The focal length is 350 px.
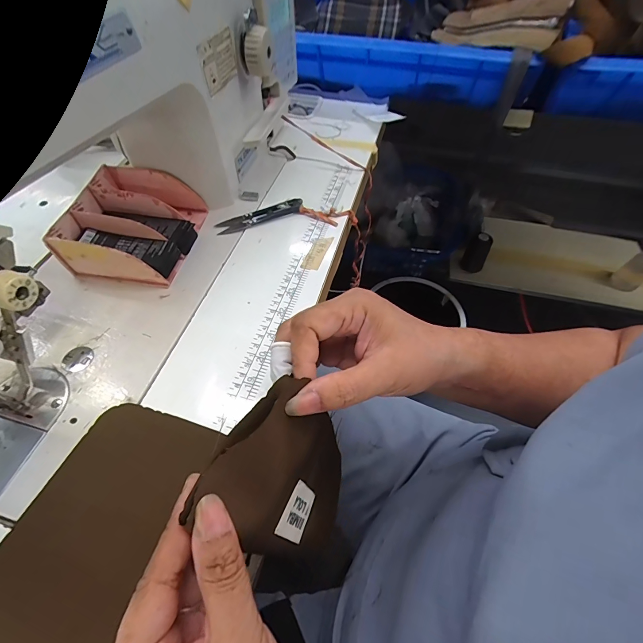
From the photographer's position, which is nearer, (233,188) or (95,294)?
(95,294)

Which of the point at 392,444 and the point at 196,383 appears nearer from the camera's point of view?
the point at 196,383

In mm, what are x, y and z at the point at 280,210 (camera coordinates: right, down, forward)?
(-47, -128, 404)

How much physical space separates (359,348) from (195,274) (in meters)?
0.211

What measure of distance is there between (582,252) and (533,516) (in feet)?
3.684

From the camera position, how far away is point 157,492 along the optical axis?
240 millimetres

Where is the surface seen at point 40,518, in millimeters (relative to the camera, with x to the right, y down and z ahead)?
(-183, 128, 229)

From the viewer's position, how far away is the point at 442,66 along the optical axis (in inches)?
20.19

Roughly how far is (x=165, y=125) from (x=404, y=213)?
0.716m

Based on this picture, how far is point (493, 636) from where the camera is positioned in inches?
6.37

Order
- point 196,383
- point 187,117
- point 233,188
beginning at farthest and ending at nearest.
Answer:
point 233,188 > point 187,117 > point 196,383

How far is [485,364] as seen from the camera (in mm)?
245

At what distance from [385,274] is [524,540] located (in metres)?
0.867

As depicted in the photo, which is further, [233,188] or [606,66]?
[606,66]

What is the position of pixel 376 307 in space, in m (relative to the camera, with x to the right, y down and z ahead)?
(0.034, -0.008, 0.218)

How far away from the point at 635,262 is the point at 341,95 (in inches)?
33.95

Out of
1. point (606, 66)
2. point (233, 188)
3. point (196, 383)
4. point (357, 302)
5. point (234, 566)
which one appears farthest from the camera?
point (606, 66)

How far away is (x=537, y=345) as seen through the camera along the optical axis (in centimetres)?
28.6

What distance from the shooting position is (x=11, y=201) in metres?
0.412

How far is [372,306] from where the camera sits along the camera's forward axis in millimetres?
218

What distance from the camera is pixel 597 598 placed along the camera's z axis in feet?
0.472

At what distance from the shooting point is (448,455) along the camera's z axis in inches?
15.27

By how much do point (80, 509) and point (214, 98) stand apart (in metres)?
0.357
